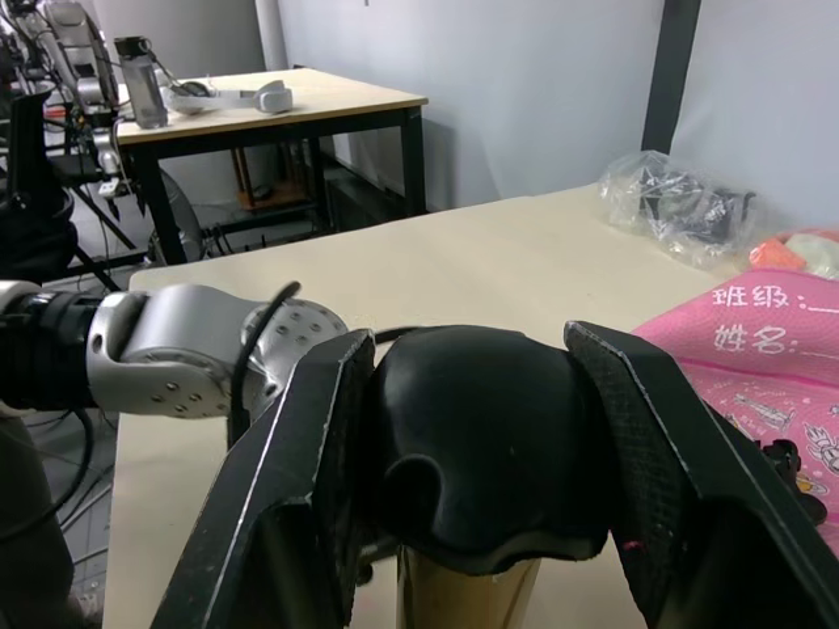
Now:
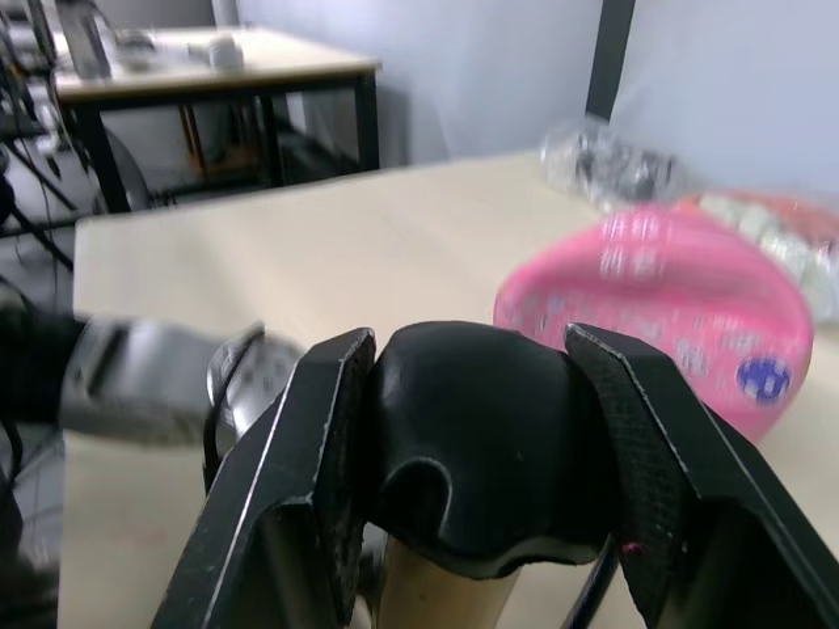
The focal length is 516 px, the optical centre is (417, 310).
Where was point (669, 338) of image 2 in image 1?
[804, 431]
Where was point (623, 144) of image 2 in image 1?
[692, 178]
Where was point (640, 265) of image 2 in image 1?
[760, 339]
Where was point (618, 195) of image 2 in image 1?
[690, 235]
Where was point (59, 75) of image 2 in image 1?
[120, 123]
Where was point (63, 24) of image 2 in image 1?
[125, 76]
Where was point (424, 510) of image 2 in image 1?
on the gripper
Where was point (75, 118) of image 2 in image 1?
[133, 162]
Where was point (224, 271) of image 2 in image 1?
hidden
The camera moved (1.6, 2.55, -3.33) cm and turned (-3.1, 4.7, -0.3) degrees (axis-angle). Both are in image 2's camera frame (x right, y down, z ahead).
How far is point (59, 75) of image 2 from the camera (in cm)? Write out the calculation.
Match in image 1: (120, 123)
Lens distortion: small
Without the rotation = (120, 123) rotated by (3.1, -4.7, 0.3) degrees = (54, 78)
Shift in x = 54 − 59 = -5 px, too small to triangulate
Depth ≈ 118.8 cm
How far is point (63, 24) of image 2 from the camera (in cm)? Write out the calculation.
Match in image 1: (125, 76)
Lens distortion: small
Without the rotation = (125, 76) rotated by (3.1, -4.7, 0.3) degrees = (58, 26)
Shift in x = 58 − 63 = -5 px, too small to triangulate
Depth ≈ 109.9 cm
